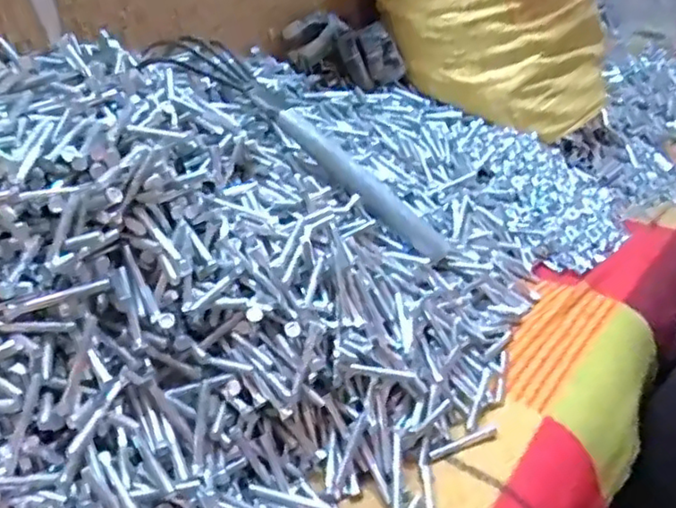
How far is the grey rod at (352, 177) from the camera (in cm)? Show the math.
Endpoints: (278, 111), (444, 257)
Actual size ≈ 18.7 cm
Apparent size = √((444 - 278)² + (257 - 111)²) = 221 px
Focal length ≈ 640 px
Depth = focal length × actual size / apparent size = 640 × 18.7 / 221 = 54.2 cm
